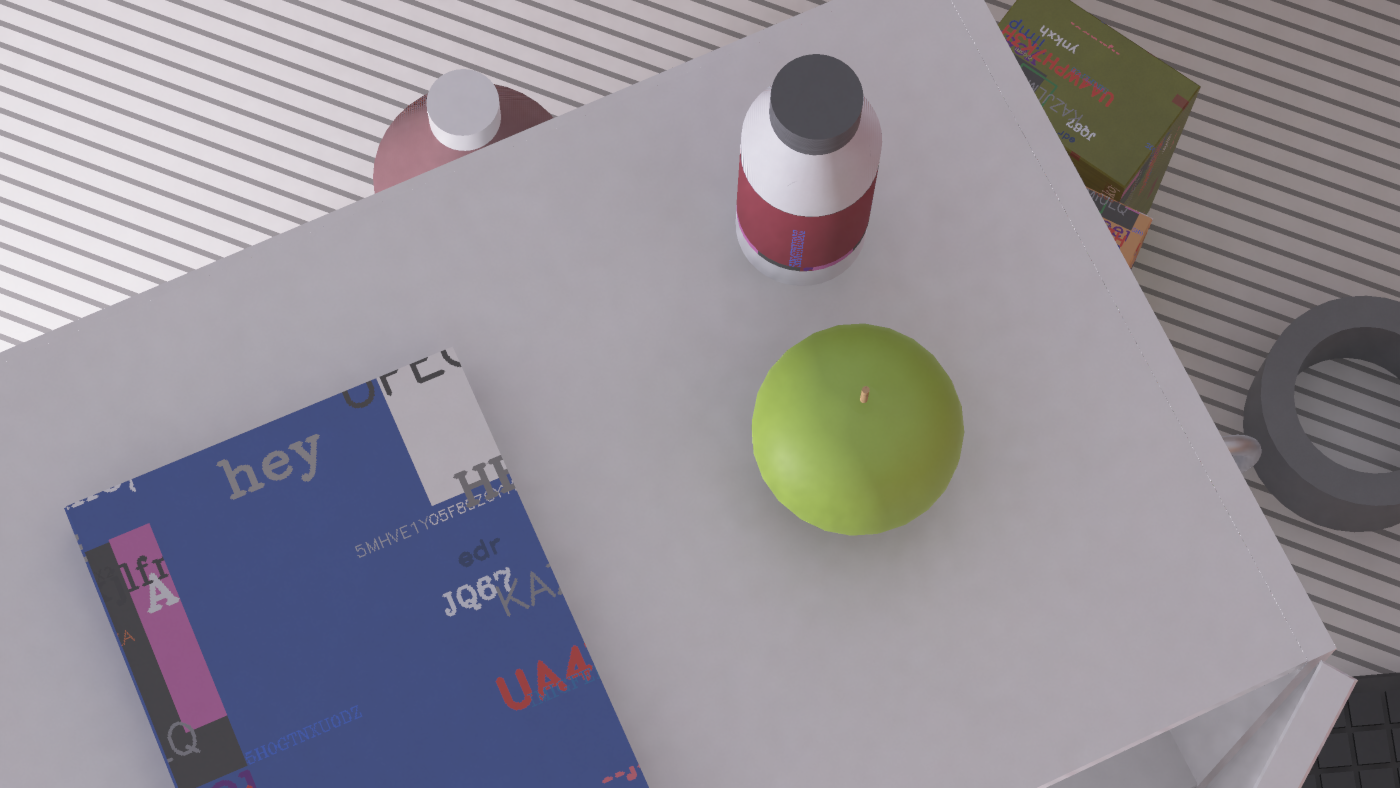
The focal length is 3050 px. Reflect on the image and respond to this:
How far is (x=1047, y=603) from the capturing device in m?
1.04

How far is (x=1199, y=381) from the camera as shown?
61.13 inches

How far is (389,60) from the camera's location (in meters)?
1.60

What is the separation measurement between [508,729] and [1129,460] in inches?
9.31

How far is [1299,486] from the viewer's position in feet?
4.92

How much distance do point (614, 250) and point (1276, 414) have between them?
1.716 feet

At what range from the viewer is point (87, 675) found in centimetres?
103.3

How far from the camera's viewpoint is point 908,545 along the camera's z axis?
105.1 cm

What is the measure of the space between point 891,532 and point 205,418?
242 mm

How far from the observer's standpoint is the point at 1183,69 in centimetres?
160.7

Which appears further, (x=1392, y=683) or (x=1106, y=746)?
(x=1392, y=683)

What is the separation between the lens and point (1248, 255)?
157.5 centimetres

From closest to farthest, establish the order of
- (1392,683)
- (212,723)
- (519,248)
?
(212,723)
(519,248)
(1392,683)

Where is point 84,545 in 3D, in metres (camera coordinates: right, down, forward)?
(-0.207, 0.051, 1.026)

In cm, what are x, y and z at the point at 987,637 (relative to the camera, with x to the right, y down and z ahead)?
(9.8, 8.3, 104.1)

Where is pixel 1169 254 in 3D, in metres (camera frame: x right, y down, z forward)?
(0.243, -0.072, 1.574)

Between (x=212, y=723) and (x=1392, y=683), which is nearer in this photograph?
(x=212, y=723)

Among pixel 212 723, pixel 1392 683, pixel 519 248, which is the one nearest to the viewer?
pixel 212 723

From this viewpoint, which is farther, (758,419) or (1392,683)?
(1392,683)

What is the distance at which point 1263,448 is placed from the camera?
4.960 ft

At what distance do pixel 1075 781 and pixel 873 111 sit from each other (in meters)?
0.36

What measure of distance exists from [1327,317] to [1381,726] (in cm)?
20.3

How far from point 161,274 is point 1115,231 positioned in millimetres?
499
